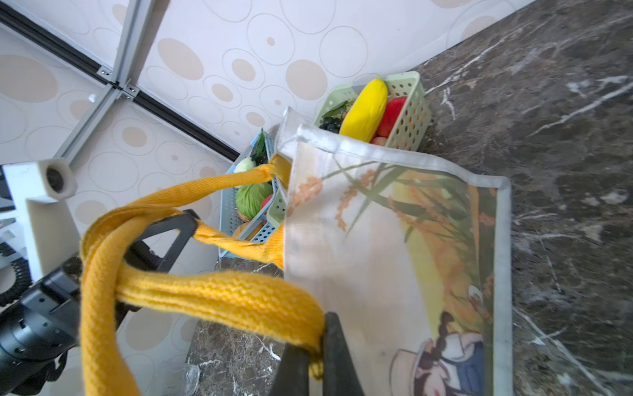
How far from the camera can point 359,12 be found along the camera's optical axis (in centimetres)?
41.6

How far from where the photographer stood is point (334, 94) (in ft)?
1.580

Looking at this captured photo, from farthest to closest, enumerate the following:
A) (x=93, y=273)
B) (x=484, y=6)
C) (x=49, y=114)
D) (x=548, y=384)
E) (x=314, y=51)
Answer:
(x=49, y=114) > (x=314, y=51) > (x=484, y=6) > (x=548, y=384) > (x=93, y=273)

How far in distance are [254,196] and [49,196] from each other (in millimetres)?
387

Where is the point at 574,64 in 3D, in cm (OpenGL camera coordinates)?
(31.3, 15.2, -27.4)

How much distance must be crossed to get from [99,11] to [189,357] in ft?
2.607

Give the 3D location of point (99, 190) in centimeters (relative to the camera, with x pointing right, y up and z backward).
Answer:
(-56.7, 1.8, -59.8)

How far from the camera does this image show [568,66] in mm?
277

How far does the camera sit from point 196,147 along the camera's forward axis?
802 mm

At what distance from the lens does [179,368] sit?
0.616 meters

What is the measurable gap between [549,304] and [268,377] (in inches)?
16.11

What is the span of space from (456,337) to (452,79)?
37.9cm

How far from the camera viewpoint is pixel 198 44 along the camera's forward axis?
52.5cm

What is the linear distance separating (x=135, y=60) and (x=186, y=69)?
0.122 meters

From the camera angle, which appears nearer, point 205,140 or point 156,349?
point 156,349

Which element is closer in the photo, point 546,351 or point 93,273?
point 93,273

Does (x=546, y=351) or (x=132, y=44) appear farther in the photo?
(x=132, y=44)

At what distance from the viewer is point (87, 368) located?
0.078m

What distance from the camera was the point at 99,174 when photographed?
0.603 metres

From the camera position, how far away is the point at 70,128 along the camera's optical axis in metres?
0.577

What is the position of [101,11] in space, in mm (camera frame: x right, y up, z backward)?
(-471, 383, -497)

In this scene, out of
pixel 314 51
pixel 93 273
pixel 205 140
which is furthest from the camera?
pixel 205 140

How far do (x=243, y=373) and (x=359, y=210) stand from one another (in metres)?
0.450
